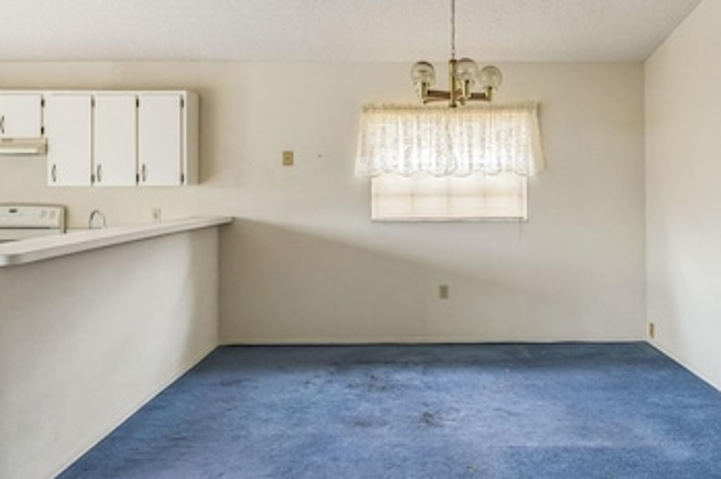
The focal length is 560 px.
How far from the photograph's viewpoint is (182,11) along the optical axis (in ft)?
13.2

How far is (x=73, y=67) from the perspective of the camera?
5.03 metres

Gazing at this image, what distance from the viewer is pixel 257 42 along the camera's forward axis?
449 cm

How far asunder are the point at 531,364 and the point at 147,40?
153 inches

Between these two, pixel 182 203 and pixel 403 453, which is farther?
pixel 182 203

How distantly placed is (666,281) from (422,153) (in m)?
2.25

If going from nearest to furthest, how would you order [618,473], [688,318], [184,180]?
[618,473] < [688,318] < [184,180]

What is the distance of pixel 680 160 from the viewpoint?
388 cm

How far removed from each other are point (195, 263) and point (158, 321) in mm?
737

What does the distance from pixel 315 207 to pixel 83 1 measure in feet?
7.26

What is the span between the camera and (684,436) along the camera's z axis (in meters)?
2.76

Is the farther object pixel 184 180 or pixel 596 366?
pixel 184 180

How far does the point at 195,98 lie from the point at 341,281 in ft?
6.54

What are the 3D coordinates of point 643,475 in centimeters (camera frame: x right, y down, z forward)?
(127, 105, 239)

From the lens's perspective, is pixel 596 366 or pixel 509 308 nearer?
pixel 596 366

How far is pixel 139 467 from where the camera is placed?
280 cm

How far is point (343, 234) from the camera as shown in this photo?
194 inches

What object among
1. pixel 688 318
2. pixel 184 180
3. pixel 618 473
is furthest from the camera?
pixel 184 180

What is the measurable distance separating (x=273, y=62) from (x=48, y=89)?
1.84 meters

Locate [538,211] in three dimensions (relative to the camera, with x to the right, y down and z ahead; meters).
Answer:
(1.58, -0.25, 4.70)

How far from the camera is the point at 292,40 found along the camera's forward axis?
4.42m

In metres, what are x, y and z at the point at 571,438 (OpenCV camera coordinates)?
(1.10, 1.03, 2.82)

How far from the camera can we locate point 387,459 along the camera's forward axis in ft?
8.92
